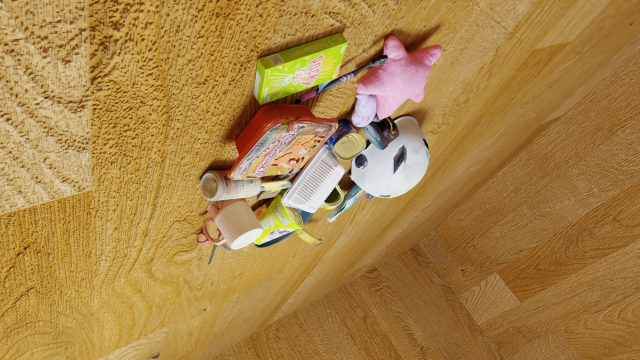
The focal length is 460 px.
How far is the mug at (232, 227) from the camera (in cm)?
100.0
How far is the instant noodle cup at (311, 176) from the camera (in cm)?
109.6
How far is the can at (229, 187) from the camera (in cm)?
90.6
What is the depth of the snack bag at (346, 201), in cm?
137.2
